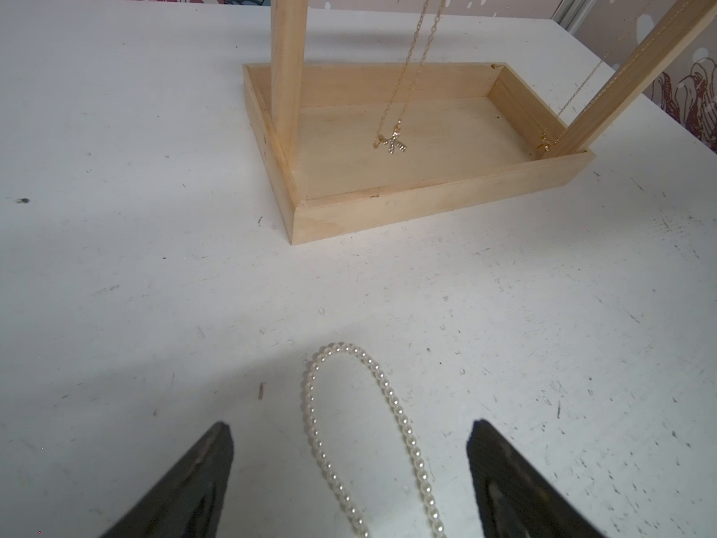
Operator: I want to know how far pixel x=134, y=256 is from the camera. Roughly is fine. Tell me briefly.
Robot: Depth: 19 cm.
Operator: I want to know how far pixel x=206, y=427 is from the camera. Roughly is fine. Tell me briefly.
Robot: Depth: 15 cm.
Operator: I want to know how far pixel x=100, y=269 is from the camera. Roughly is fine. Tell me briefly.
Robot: Depth: 18 cm.
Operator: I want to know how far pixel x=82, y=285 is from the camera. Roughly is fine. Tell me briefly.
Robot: Depth: 17 cm.
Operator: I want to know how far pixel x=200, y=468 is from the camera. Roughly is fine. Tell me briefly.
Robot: Depth: 8 cm.
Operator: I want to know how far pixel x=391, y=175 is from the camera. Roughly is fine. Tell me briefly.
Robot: Depth: 27 cm.
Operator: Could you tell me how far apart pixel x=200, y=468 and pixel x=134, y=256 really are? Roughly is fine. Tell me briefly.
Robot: Looks like 16 cm.
